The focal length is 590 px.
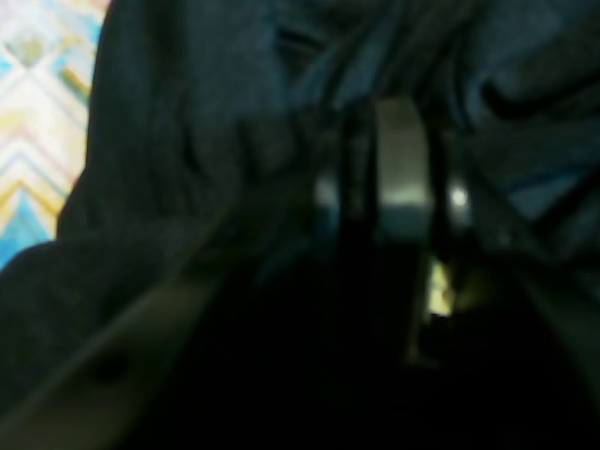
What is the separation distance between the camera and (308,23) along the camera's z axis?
0.369 feet

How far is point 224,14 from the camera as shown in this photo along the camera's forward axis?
0.11m

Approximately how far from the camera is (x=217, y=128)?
10.9 centimetres

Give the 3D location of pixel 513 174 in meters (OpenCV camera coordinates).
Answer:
(0.039, -0.009, 0.104)

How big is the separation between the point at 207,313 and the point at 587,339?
0.142 feet

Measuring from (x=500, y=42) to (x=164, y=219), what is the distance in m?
0.07

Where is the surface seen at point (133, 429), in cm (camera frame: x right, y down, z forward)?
(-1.5, 1.9, 5.9)

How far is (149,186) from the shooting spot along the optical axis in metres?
0.11

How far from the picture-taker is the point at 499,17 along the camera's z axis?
0.10m

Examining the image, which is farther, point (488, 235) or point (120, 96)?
point (120, 96)

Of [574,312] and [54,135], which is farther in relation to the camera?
[54,135]

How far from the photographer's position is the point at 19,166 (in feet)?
0.40

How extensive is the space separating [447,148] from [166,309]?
0.05 meters

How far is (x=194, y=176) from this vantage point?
0.11 meters

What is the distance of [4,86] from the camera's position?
0.12 meters

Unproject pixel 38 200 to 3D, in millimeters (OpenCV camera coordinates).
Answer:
(-49, -5, 121)

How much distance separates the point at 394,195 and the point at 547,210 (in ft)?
0.13

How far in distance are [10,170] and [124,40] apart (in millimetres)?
34

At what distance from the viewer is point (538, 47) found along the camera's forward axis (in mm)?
104

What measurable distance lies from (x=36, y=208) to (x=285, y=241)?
0.199ft
